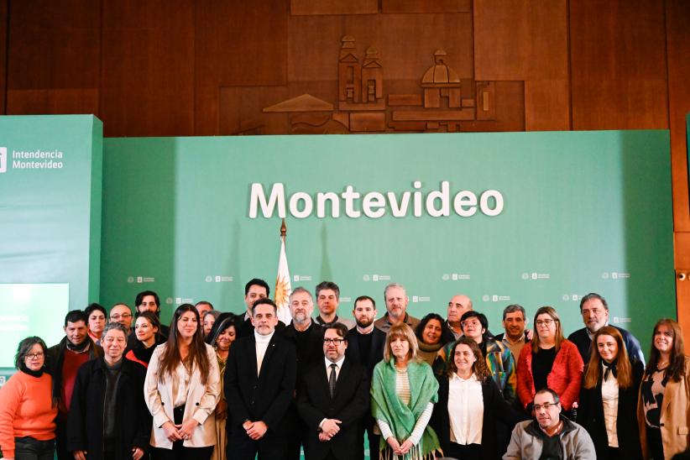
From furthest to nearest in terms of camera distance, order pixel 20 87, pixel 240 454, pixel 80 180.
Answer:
pixel 20 87 → pixel 80 180 → pixel 240 454

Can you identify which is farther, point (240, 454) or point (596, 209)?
point (596, 209)

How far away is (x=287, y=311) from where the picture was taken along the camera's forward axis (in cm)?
680

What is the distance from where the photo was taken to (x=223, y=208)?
730cm

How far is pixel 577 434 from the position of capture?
169 inches

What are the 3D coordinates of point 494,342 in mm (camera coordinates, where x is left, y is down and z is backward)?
(-993, 742, -4887)

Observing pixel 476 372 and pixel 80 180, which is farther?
pixel 80 180

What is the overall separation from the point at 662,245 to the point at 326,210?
10.6 ft

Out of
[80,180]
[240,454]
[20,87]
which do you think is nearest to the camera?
[240,454]

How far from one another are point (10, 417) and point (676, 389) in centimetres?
410

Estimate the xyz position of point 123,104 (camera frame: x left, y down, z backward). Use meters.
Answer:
(2.47, -1.40, -8.25)

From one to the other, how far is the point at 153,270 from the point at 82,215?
86 centimetres

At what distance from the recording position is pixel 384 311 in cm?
699

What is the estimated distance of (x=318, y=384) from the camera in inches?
179

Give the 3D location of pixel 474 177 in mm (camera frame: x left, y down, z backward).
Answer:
(-1273, -515, -7242)

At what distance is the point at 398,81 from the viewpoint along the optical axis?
8.05 meters

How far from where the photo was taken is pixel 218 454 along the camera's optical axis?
4668mm

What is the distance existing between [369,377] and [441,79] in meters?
4.27

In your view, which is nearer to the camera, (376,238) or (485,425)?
(485,425)

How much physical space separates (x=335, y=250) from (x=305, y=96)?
75.2 inches

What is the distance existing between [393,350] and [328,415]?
0.56 metres

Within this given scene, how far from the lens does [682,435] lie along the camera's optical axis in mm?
4445

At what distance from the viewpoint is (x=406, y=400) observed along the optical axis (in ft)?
14.8
